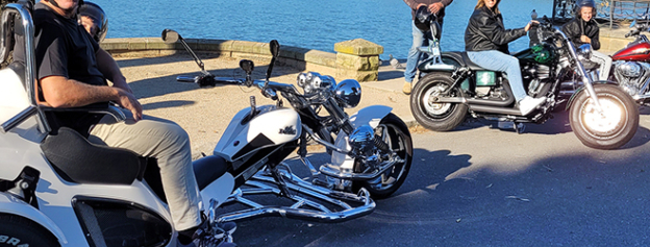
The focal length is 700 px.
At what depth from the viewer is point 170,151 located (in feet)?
11.1

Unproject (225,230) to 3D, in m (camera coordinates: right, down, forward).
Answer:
(-0.56, 0.60, 3.93)

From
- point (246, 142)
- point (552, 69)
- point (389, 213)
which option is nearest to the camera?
point (246, 142)

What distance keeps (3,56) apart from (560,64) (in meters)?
5.96

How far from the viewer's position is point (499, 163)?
655 centimetres

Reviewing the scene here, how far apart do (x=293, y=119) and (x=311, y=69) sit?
7.26 metres

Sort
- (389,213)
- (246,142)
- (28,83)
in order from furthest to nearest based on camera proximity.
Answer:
(389,213) > (246,142) > (28,83)

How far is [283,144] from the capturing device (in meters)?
4.29

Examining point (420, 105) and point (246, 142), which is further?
point (420, 105)

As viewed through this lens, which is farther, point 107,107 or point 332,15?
point 332,15

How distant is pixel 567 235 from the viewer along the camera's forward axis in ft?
15.6

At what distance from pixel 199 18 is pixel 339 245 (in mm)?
24429

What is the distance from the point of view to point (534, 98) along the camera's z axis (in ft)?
24.1

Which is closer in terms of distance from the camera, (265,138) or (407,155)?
(265,138)

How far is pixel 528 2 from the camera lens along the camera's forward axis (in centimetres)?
4479

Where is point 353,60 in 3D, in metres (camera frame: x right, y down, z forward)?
(0.42, -0.92, 10.32)

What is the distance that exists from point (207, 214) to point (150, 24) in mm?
21500

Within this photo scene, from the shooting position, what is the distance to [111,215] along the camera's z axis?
3313 millimetres

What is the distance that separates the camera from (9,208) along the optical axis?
2784mm

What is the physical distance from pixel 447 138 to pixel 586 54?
70.8 inches

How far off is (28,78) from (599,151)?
5.77 m

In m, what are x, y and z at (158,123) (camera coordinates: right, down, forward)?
(-0.81, 0.00, 3.37)

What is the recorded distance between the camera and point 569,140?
761 cm
